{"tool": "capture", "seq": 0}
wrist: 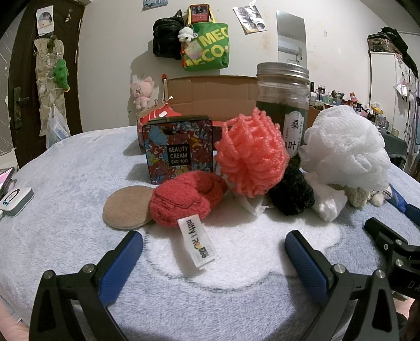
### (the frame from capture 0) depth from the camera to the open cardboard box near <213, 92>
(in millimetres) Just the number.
457

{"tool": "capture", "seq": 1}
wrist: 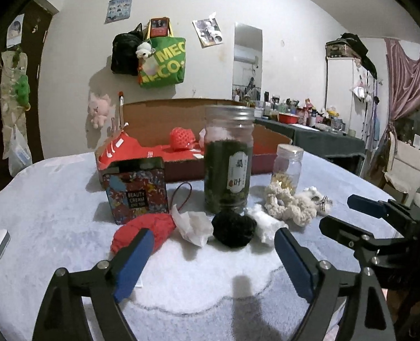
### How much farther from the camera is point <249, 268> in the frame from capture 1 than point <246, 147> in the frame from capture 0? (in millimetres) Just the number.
33

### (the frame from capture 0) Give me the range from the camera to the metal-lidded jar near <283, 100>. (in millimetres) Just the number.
140

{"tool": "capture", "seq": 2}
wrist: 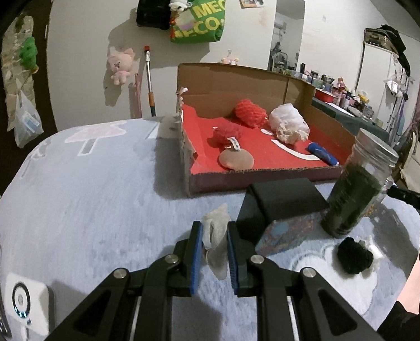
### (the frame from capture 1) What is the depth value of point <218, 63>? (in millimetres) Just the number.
1238

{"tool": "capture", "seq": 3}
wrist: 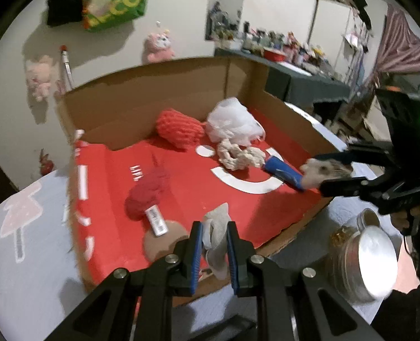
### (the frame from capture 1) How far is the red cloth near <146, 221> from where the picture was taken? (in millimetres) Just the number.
141

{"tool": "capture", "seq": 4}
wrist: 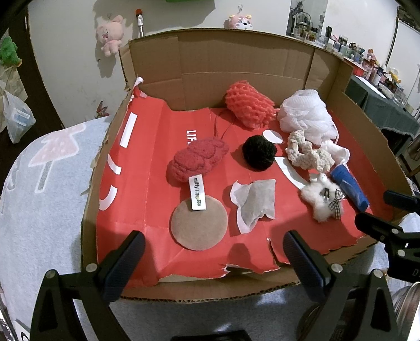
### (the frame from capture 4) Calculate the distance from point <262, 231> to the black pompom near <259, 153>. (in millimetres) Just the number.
83

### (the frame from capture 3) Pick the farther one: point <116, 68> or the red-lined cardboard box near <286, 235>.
point <116, 68>

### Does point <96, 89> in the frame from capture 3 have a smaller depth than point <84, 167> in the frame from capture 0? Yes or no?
yes

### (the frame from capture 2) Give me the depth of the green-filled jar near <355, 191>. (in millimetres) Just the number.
131

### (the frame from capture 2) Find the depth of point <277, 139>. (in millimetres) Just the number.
348

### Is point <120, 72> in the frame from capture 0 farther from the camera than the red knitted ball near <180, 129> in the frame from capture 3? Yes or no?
yes

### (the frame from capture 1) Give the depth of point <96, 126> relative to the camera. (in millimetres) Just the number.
1036

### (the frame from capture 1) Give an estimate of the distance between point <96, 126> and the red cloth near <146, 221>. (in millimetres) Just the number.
1245

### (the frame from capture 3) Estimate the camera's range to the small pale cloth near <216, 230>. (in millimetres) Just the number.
114

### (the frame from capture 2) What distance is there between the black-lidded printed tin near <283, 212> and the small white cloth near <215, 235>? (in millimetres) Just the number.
50

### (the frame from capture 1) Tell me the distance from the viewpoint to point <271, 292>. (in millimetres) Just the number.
104

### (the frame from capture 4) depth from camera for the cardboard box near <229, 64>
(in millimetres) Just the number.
220

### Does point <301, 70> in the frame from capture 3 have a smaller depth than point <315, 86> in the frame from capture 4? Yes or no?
no

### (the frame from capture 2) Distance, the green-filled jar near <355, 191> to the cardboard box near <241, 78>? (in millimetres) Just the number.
345

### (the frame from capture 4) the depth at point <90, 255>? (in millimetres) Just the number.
84

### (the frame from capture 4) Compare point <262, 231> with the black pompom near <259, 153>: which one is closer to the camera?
point <262, 231>

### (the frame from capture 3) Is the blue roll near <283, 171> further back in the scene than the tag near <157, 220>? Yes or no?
yes

